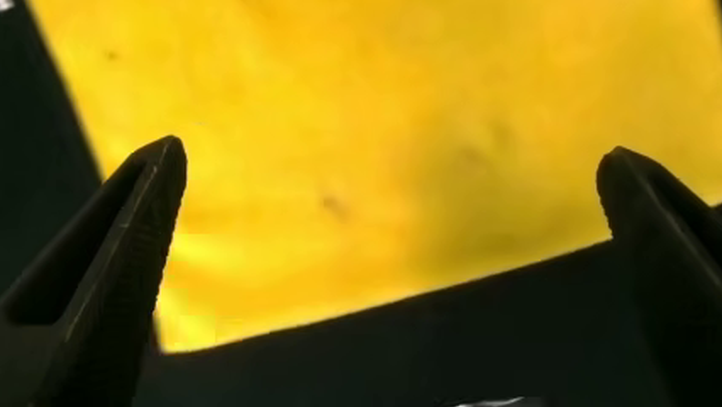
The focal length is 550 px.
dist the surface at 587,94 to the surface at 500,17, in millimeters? Somewhere around 50 millimeters.
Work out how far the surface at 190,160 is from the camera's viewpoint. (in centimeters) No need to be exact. I'd say 26 centimeters.
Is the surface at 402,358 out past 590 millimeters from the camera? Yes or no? no
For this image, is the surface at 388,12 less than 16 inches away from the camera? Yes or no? yes
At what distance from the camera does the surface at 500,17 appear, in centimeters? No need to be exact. 24 centimeters or so.
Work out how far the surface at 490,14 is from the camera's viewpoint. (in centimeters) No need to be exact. 24 centimeters, roughly.
